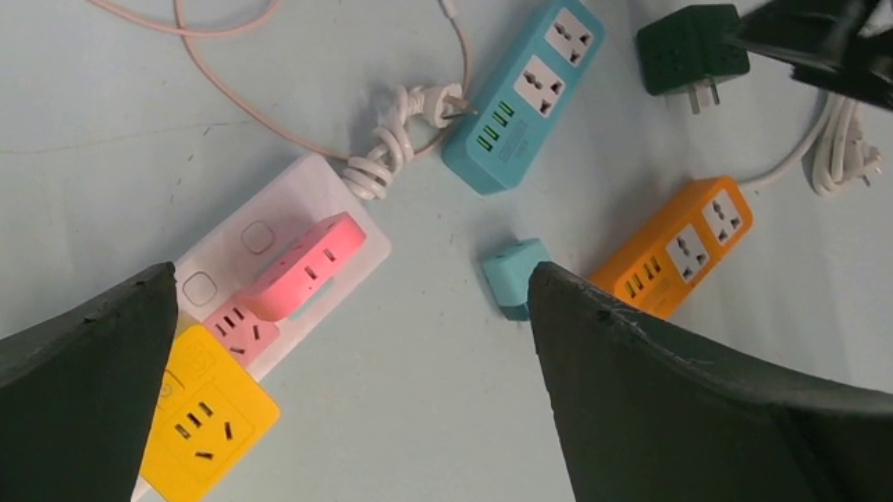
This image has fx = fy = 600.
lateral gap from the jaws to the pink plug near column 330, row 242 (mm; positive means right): -11
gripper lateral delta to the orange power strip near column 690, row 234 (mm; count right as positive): +253
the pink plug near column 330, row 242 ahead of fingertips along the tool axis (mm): 88
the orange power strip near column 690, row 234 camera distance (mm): 448
